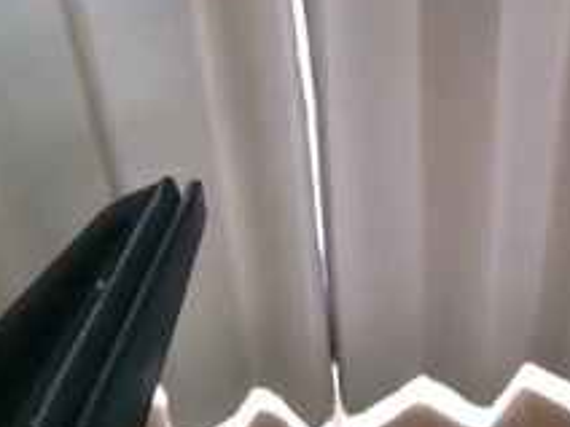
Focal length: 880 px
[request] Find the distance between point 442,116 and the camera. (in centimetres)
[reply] 99.5 centimetres.
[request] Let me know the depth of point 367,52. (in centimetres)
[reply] 92.4 centimetres.
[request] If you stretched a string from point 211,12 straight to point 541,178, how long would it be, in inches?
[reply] 17.3 inches.
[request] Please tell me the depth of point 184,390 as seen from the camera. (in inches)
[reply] 50.5 inches.
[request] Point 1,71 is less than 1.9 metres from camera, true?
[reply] Yes.
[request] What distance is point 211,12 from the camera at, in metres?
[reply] 0.936 metres.
